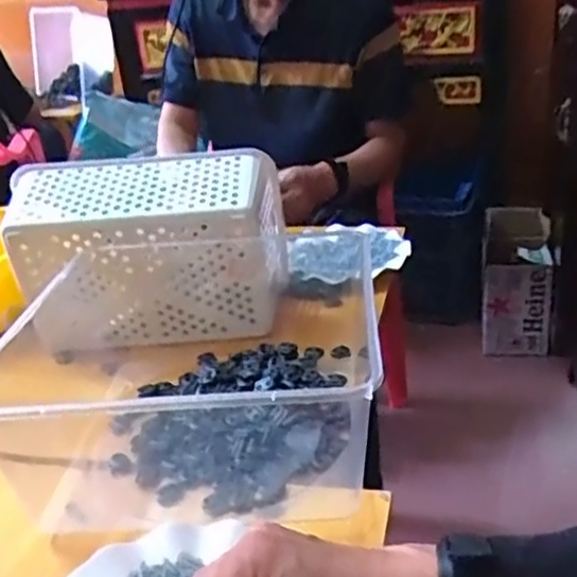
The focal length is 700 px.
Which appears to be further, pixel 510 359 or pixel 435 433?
pixel 510 359

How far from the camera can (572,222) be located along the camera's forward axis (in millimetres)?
1607

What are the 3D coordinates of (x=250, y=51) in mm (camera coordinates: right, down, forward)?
(-68, -435, 1299)

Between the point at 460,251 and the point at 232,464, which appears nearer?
the point at 232,464

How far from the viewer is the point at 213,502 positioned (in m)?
0.576

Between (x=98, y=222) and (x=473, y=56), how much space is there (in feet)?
3.686

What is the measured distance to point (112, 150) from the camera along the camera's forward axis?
5.866 ft

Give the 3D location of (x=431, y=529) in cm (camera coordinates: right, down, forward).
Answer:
(23.8, 40.3, 113.8)

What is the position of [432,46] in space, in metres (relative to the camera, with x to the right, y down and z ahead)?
(0.334, -0.563, 1.611)

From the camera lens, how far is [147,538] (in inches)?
20.63

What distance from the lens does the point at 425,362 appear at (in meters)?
1.681

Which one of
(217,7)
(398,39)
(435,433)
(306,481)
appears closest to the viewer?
(306,481)

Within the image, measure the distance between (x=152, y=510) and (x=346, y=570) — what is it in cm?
24.6

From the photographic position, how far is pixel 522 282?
1597 mm

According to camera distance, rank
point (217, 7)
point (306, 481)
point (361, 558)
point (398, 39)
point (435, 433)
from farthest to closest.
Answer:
point (398, 39) → point (435, 433) → point (217, 7) → point (306, 481) → point (361, 558)

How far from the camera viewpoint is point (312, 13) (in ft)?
4.455

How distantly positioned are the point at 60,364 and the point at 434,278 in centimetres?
101.7

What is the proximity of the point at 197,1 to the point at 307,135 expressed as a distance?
31.3 cm

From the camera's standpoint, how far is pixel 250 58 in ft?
4.305

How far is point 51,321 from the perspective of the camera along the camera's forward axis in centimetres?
81.7

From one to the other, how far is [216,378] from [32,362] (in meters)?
0.243

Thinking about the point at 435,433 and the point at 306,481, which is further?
the point at 435,433

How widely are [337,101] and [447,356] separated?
0.704 meters
